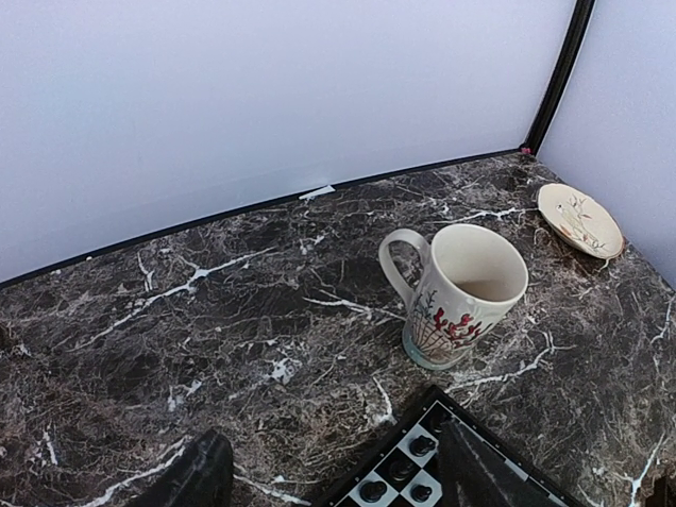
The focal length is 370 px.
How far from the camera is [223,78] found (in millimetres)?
384

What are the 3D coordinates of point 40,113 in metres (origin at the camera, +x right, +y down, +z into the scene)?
(-0.323, -0.154, 0.286)

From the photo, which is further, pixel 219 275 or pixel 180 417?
pixel 219 275

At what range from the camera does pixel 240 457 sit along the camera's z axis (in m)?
0.29

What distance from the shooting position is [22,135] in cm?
28.7

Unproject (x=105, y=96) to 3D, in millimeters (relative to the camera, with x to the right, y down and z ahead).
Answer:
(-255, -175, 321)

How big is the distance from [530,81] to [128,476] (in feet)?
3.08

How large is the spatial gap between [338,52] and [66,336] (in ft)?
1.62

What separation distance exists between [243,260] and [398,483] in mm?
312

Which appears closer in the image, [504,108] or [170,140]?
[170,140]

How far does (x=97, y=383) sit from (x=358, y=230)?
15.20 inches

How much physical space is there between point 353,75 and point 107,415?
1.689 feet

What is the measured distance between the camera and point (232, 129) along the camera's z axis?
0.44 metres

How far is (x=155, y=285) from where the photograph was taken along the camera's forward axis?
408mm

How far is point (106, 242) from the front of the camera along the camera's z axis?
44.6 cm

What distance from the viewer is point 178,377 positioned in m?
0.34

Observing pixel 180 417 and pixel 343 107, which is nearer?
pixel 180 417

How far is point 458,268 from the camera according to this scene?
13.43 inches

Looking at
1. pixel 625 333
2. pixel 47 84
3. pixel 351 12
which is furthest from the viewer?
pixel 625 333

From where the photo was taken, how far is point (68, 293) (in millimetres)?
378

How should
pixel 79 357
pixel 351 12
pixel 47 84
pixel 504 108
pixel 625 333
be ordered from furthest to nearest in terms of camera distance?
pixel 504 108 → pixel 625 333 → pixel 351 12 → pixel 79 357 → pixel 47 84

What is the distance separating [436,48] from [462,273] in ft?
1.23

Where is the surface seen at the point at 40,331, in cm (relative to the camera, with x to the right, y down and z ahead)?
(-36.2, 9.5, 33.6)
